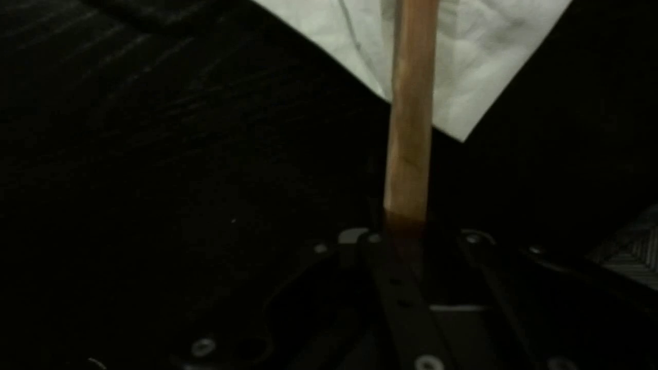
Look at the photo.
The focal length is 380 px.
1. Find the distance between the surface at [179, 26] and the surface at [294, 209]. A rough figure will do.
Close to 9 cm.
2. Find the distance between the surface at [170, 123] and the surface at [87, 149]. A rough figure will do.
Close to 4 cm.
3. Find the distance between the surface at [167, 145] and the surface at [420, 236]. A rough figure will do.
Close to 12 cm.
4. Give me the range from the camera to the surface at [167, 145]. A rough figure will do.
Roughly 17 cm from the viewpoint.
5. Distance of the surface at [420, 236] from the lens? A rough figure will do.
Roughly 15 cm from the viewpoint.
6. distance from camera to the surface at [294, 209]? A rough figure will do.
The surface at [294, 209] sits about 18 cm away.
